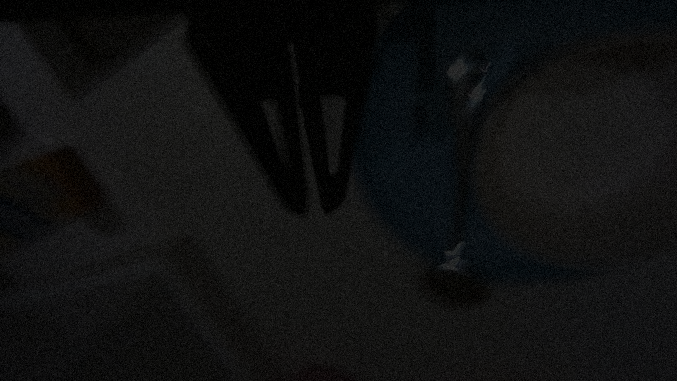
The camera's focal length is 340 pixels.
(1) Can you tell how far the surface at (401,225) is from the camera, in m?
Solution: 0.256 metres.
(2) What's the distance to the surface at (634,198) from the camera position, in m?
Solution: 0.200 metres.
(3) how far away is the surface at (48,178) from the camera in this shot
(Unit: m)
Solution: 0.315 metres.
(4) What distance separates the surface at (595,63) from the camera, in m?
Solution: 0.180 metres.
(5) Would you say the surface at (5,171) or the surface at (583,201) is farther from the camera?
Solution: The surface at (5,171).
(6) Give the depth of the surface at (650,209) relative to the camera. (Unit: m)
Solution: 0.192 metres.
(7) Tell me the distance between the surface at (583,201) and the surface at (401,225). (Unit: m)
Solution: 0.116 metres.
